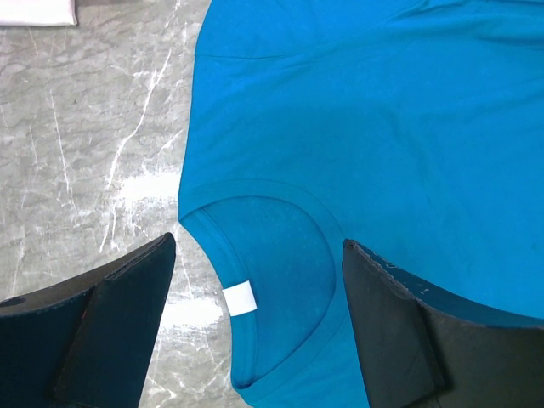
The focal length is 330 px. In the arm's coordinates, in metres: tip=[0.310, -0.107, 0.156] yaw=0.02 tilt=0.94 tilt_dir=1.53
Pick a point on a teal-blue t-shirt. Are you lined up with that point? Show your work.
Teal-blue t-shirt: at (380, 125)
Where the gripper would land if lowered straight down: (252, 236)
Gap right in the picture ≈ 0.114 m
Gap up in the picture ≈ 0.101 m
Picture right, in the arm's axes = (cos(yaw), sin(yaw)) = (cos(0.02), sin(0.02)) = (1.000, 0.020)
Picture up, in the arm's axes = (-sin(yaw), cos(yaw)) = (-0.020, 1.000)
Move = gap right · picture right + gap up · picture up = 0.114 · (1.000, 0.020) + 0.101 · (-0.020, 1.000) = (0.112, 0.103) m
Target = tip + move = (0.310, -0.107) + (0.112, 0.103) = (0.422, -0.004) m
Length of the move = √(0.112² + 0.103²) = 0.152 m
Lined up (within 0.02 m)? 0.152 ≥ 0.02, so no
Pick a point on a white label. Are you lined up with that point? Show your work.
White label: at (239, 297)
Where the gripper would land if lowered straight down: (252, 236)
Gap right in the picture ≈ -0.010 m
Gap up in the picture ≈ -0.051 m
Picture right, in the arm's axes = (cos(yaw), sin(yaw)) = (cos(0.02), sin(0.02)) = (1.000, 0.020)
Picture up, in the arm's axes = (-sin(yaw), cos(yaw)) = (-0.020, 1.000)
Move = gap right · picture right + gap up · picture up = -0.010 · (1.000, 0.020) + (-0.051) · (-0.020, 1.000) = (-0.009, -0.051) m
Target = tip + move = (0.310, -0.107) + (-0.009, -0.051) = (0.301, -0.158) m
Length of the move = √((-0.009)² + (-0.051)²) = 0.052 m
Lined up (within 0.02 m)? 0.052 ≥ 0.02, so no
